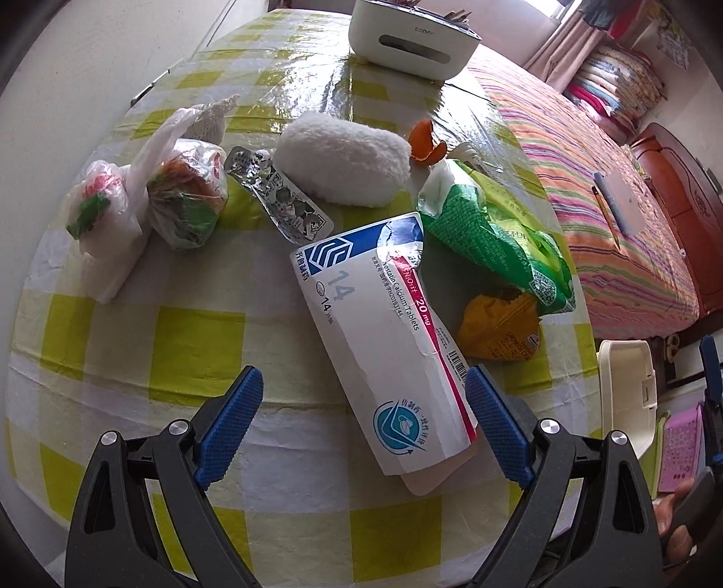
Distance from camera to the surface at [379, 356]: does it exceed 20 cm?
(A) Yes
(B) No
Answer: (B)
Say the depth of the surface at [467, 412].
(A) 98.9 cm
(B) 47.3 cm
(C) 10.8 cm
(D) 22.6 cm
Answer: (C)
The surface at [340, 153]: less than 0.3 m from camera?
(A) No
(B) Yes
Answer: (B)
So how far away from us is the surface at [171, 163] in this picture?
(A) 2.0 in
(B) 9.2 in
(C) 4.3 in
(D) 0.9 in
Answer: (C)
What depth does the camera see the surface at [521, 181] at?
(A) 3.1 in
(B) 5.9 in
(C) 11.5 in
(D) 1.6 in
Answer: (C)
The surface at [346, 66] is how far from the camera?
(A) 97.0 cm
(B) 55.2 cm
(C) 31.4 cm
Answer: (C)
